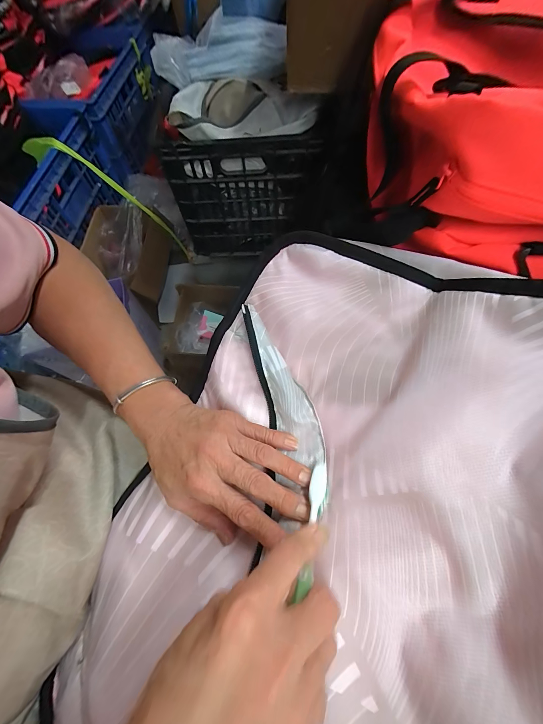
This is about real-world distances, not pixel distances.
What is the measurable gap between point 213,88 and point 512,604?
0.847m

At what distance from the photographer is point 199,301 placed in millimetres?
924

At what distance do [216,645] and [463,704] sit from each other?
0.446ft

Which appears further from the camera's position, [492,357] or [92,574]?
[92,574]

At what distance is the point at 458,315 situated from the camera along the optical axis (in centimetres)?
21.6

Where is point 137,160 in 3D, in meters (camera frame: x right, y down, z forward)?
(-0.564, -0.850, 1.217)

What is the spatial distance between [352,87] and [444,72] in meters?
0.282

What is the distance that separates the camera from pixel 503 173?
0.203 meters

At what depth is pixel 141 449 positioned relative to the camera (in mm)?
313

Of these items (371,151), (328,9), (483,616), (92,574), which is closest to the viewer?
(483,616)

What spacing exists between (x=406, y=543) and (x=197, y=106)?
765mm

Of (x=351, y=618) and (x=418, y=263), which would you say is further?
(x=418, y=263)

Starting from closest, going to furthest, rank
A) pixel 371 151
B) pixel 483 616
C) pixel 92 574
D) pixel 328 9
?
pixel 483 616
pixel 92 574
pixel 371 151
pixel 328 9

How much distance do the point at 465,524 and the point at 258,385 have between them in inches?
7.33

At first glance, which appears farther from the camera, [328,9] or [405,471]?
[328,9]

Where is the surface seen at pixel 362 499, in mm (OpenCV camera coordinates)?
(68, 102, 215)

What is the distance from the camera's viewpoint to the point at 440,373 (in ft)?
0.686

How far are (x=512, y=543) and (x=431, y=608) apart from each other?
6.3 centimetres

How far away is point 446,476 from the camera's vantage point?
7.43 inches

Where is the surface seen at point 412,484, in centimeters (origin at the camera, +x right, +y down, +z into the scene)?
(9.6, 8.4, 19.7)

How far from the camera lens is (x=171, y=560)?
24.3 centimetres

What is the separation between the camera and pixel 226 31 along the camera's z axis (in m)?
0.551

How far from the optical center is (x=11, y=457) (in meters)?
0.180
